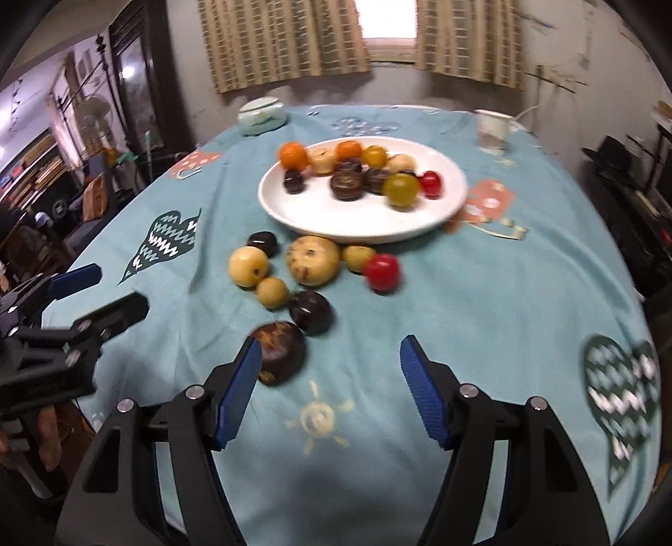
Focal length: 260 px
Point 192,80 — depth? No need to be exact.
roughly 111 cm
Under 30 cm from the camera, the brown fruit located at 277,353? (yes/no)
yes
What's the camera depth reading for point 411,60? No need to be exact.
roughly 79 cm
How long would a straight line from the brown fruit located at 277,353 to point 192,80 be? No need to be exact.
roughly 181 cm
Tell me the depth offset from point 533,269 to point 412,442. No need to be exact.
roughly -7 cm
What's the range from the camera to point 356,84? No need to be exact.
roughly 97 cm
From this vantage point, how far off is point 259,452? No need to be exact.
roughly 14 cm
